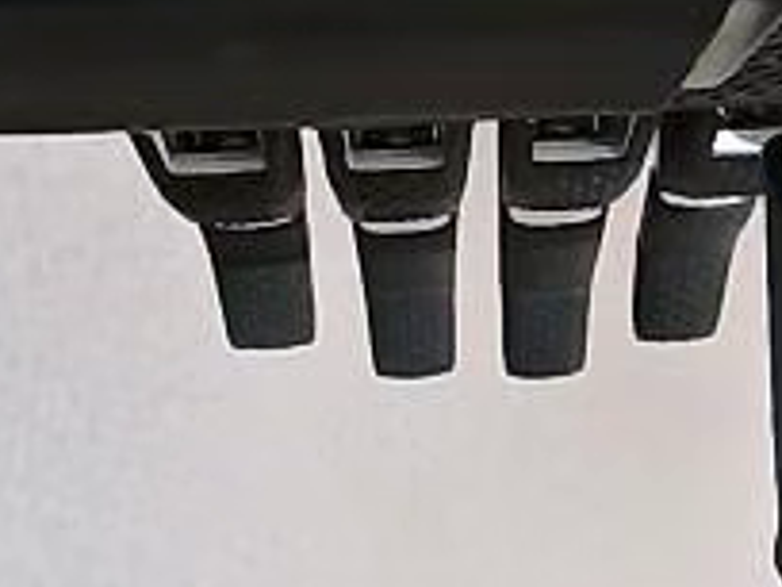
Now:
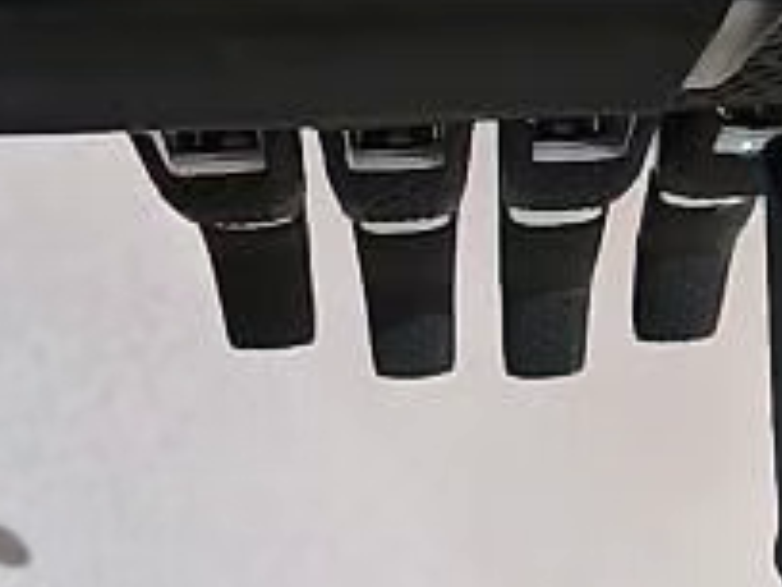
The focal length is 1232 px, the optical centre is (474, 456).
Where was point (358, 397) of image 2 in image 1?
hidden
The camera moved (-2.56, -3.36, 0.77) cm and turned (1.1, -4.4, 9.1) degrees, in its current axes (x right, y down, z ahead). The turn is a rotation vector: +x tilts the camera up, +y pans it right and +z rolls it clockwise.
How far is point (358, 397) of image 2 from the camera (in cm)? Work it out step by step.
Same point in image 1: hidden, so can't triangulate
Depth by eye ≈ 59.3 cm
